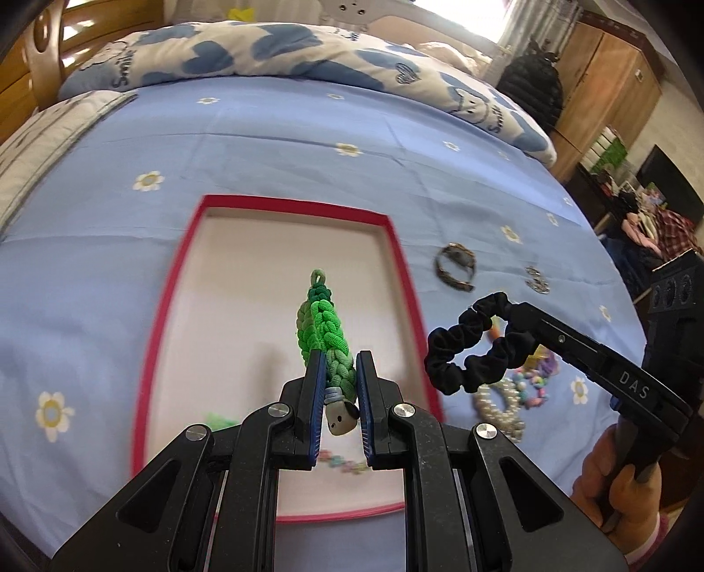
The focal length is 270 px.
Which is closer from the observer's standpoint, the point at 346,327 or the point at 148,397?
the point at 148,397

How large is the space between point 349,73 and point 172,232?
0.701m

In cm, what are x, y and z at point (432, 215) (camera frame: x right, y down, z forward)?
(13.6, -10.7, 36.9)

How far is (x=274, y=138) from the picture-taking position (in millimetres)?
388

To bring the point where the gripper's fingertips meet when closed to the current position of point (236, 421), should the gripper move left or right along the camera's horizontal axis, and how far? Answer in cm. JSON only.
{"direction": "left", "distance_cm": 7.2}

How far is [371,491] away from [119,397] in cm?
20.0

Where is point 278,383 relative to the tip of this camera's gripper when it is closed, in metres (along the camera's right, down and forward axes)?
(-0.045, 0.035, 0.059)

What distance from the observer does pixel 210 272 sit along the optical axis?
231 millimetres

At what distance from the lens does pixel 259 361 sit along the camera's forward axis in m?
0.196

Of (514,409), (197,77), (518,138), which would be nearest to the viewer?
(514,409)

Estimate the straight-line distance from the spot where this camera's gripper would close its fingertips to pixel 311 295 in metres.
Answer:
0.043

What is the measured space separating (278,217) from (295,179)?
0.086 meters

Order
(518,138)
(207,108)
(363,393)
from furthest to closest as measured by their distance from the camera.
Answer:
1. (518,138)
2. (207,108)
3. (363,393)

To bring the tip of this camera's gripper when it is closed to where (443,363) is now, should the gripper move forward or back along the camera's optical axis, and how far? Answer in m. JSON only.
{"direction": "forward", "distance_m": 0.025}

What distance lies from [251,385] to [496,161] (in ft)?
2.745

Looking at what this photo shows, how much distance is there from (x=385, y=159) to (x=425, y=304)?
28.6cm

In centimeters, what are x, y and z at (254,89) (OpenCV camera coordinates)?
(-21.2, -49.8, 51.5)

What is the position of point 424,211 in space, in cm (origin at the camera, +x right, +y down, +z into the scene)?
(12.3, -11.3, 37.0)

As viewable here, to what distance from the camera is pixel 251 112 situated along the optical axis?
0.431 m

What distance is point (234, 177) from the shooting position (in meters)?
0.315

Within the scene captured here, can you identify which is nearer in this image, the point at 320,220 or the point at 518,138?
the point at 320,220

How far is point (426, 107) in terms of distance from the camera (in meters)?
0.683

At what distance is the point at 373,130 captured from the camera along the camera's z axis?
1.618 feet

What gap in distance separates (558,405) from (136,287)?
1.582 feet

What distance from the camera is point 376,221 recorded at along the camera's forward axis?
30.7cm

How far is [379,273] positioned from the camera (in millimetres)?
282

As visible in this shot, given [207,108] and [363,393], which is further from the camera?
[207,108]
